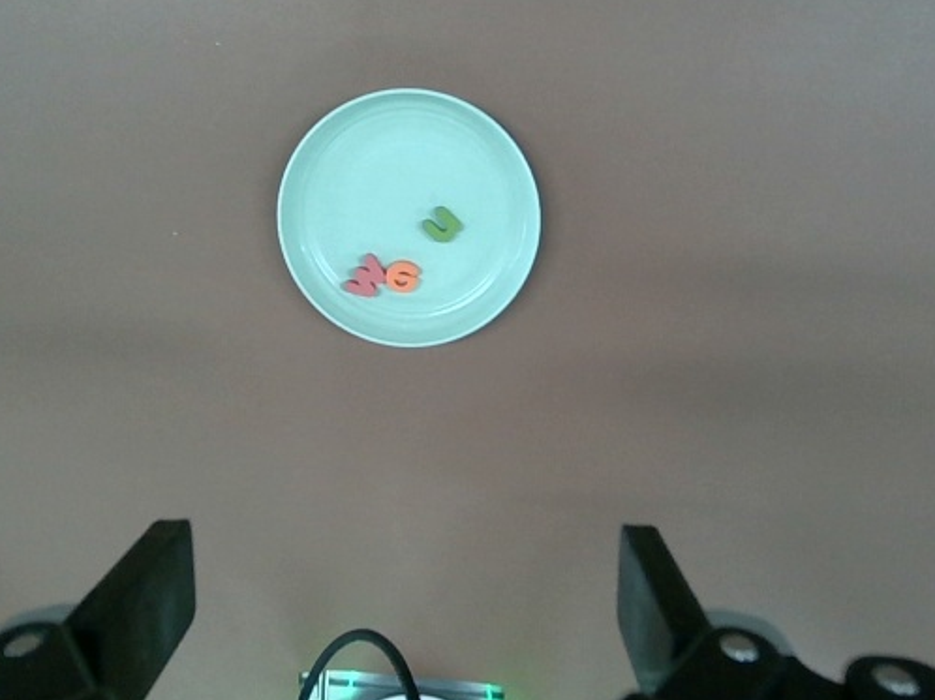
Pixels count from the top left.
- How far across, left or right, is the plate at <395, 156> from the jaws? Give it in cm. No need to be exact.
- It's 4 cm left.
- How much approach distance remains between the fingertips and the plate at <395, 156>? Give it in cm. No need to be exact.
- The plate at <395, 156>: 40 cm.
- Tell me the up/down offset of the plate at <395, 156> relative to the end effector's line of sight in the wrist image. Give it in cm. No need to be exact.
- Jog 11 cm up.
